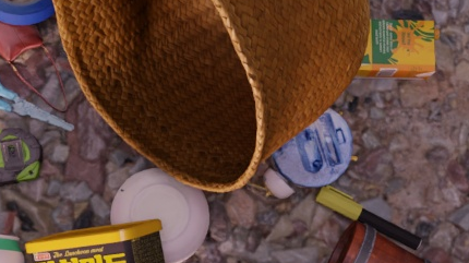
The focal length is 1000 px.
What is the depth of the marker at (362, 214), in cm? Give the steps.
Edge pixels: (318, 191), (420, 245)
Real span across the view ≈ 12.7 cm
Apparent span = √((420 - 318)² + (245 - 191)²) = 115 px
Distance from the camera = focal length · real span / apparent span = 1000 · 12.7 / 115 = 110.4 cm
